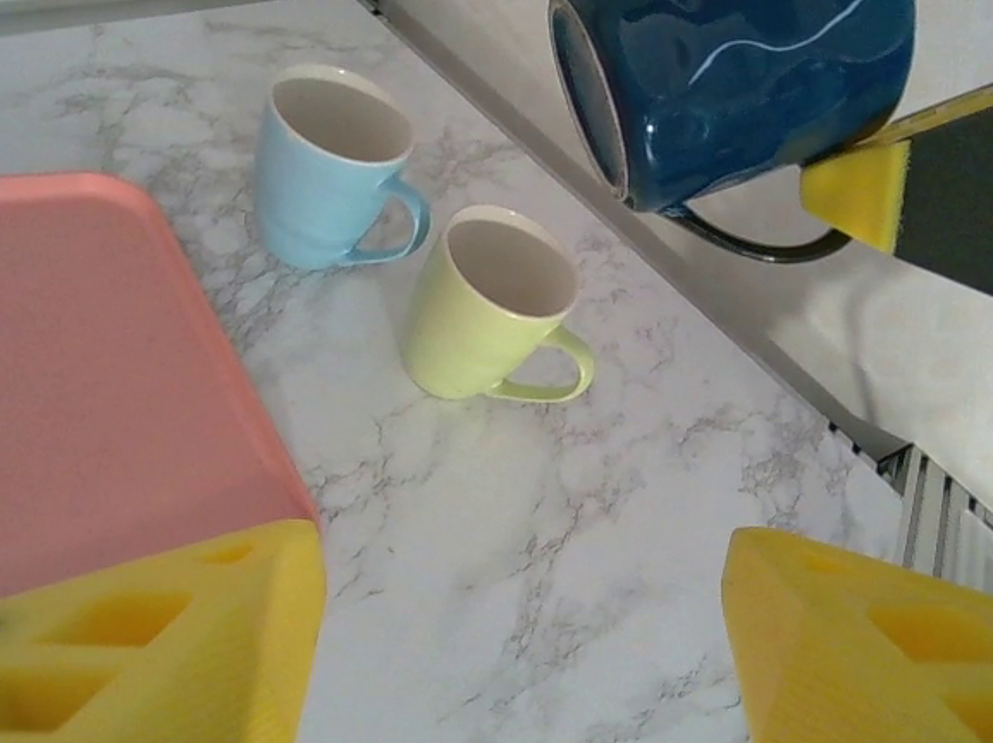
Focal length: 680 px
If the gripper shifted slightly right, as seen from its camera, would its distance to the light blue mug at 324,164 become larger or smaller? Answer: larger
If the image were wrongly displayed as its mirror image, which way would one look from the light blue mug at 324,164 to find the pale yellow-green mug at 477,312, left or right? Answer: left
